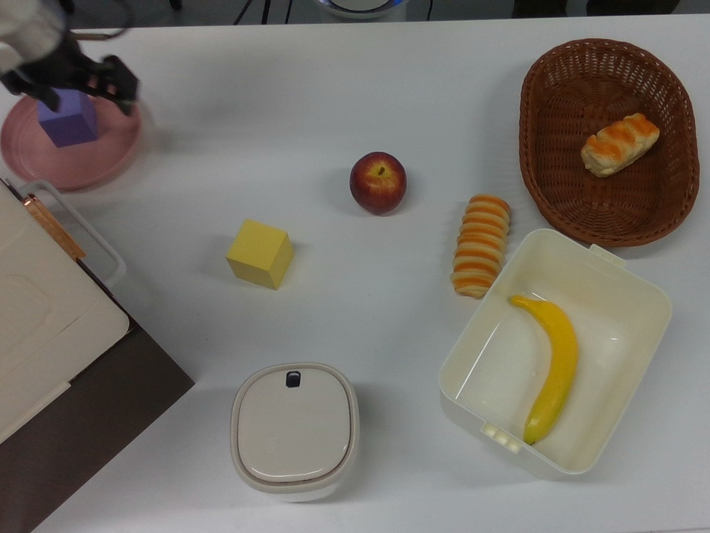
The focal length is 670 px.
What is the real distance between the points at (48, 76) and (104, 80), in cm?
8.2
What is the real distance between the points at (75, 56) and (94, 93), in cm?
6.1
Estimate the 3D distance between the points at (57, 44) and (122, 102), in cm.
13.0
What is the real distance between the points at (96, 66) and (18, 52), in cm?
10.2
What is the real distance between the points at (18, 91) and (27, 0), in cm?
20.5
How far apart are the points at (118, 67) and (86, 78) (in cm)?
3.8
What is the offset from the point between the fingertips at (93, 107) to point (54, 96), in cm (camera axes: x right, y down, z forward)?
-4.2, -1.0, -1.2
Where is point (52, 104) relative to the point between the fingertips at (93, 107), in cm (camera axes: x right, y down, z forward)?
-4.3, 0.0, -1.6
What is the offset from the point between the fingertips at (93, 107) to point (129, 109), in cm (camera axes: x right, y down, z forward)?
5.1, 0.6, -1.3
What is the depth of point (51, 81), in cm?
72.1
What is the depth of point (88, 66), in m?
0.753
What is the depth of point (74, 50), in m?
0.719
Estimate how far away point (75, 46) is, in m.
0.721
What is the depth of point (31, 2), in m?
0.626
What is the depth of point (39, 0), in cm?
63.7
